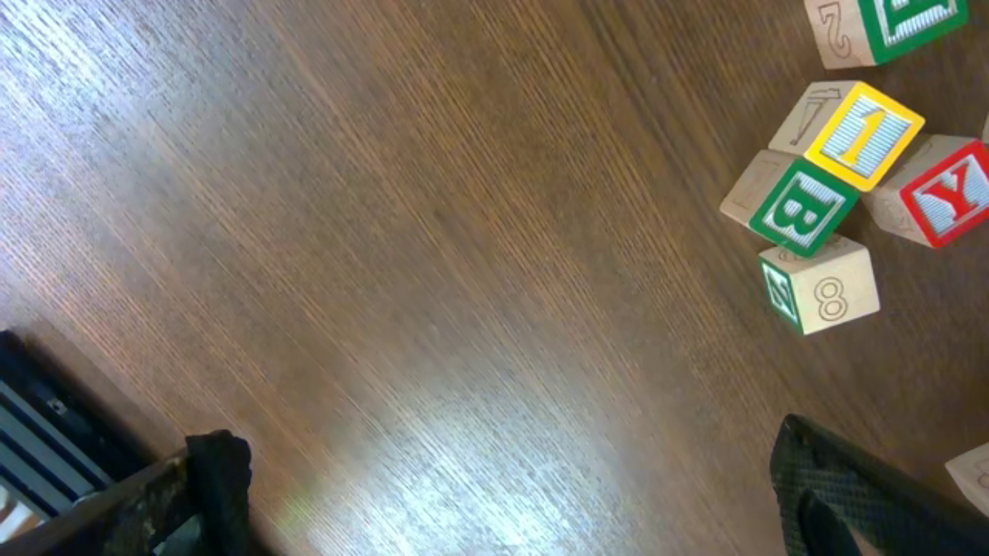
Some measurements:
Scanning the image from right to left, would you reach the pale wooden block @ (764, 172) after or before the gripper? before
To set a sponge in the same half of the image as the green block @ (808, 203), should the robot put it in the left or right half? right
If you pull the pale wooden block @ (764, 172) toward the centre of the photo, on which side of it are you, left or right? left
